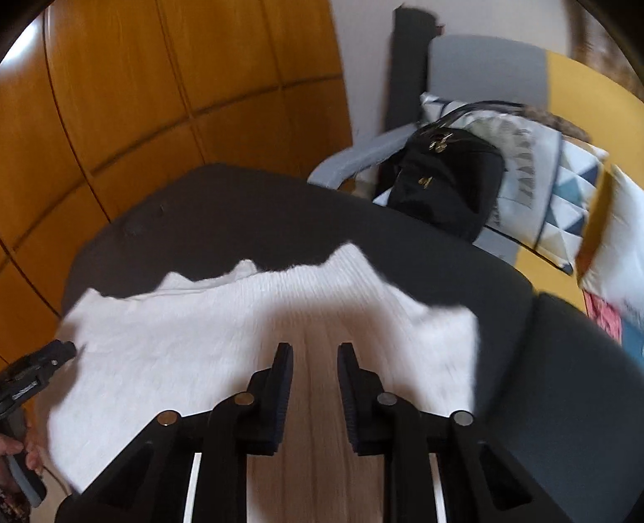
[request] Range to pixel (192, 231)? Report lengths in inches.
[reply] Estimated at 15.7 inches.
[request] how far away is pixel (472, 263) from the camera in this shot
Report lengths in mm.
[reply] Depth: 240 millimeters.
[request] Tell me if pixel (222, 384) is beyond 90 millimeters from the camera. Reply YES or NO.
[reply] YES.
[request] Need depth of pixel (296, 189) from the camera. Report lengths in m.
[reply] Close to 0.422 meters.
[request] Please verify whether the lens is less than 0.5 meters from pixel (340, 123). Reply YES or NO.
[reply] NO.
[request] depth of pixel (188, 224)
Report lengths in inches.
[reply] 16.6 inches, roughly.
